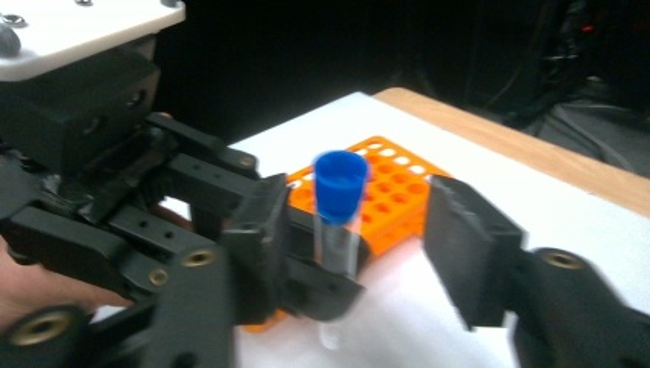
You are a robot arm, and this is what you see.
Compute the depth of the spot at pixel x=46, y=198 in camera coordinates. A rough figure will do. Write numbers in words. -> Twelve centimetres.
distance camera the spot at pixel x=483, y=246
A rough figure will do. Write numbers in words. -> Seven centimetres.
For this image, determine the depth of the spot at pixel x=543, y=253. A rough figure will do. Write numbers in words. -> Seven centimetres.
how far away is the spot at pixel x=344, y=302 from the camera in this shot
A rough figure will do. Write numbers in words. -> Twelve centimetres.
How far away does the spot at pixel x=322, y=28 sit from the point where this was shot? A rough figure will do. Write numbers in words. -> One hundred thirty centimetres.
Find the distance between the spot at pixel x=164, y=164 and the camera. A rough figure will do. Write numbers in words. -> Fifteen centimetres.
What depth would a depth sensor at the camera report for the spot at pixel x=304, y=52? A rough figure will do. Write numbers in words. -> One hundred twenty-eight centimetres.
